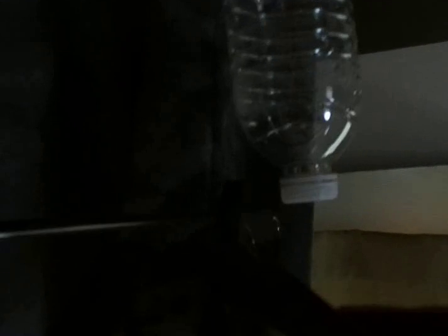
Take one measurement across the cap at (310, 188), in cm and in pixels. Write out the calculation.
Physical span ≈ 2.7 cm
Opposite edges: (280, 191), (338, 186)
Span in the image = sqrt((338 - 280)^2 + (191 - 186)^2) = 58 px
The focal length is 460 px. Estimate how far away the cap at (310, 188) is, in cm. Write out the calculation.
Depth = focal length * physical span / span in the image = 460 * 2.7 / 58 = 21.4 cm
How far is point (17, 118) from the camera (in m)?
0.298
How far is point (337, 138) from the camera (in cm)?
21.1
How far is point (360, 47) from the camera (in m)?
0.619
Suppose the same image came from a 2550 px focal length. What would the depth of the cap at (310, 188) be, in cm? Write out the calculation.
Depth = focal length * physical span / span in the image = 2550 * 2.7 / 58 = 118.7 cm
